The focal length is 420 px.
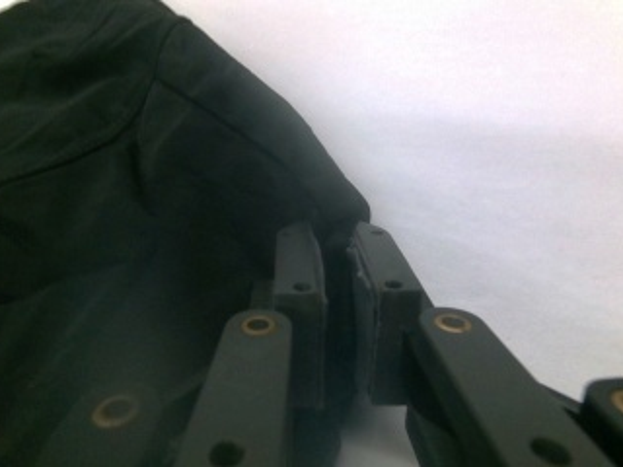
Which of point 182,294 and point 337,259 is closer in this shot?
point 337,259

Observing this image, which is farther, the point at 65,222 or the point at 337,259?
the point at 65,222

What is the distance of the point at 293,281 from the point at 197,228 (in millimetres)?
78

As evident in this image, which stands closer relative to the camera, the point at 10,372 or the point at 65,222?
the point at 10,372

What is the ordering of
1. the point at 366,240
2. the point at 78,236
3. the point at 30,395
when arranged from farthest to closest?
the point at 78,236 → the point at 30,395 → the point at 366,240

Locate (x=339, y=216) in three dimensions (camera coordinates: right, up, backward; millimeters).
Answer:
(8, 5, -120)

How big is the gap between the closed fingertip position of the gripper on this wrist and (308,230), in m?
0.01

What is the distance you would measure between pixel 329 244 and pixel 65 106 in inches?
5.70

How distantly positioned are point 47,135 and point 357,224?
144 millimetres

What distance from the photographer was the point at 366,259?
0.285 feet

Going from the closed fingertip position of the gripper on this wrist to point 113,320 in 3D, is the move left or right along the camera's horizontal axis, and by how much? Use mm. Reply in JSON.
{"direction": "left", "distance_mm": 67}

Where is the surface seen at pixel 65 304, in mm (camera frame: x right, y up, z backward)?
(-83, -24, -139)

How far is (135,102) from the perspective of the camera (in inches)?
6.87

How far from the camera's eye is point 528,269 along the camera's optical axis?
132 mm

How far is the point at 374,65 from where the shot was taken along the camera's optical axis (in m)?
0.18

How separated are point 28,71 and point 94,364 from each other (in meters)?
0.15

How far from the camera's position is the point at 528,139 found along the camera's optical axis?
0.15 metres

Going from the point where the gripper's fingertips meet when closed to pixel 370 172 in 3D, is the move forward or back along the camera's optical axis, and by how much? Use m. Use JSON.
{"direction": "forward", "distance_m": 0.043}

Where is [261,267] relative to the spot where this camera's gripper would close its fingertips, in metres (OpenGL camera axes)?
(-0.019, -0.005, -0.023)

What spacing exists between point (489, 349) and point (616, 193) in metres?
0.10

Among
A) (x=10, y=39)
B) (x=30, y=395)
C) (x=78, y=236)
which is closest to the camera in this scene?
(x=30, y=395)

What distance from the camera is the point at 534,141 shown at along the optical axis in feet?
0.49

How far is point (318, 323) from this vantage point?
0.255 feet

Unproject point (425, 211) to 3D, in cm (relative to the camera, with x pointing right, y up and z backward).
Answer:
(3.8, 0.8, -14.5)

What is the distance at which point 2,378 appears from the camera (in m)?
0.13

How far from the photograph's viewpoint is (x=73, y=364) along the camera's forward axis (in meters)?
0.12

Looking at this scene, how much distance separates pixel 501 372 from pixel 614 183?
112 mm
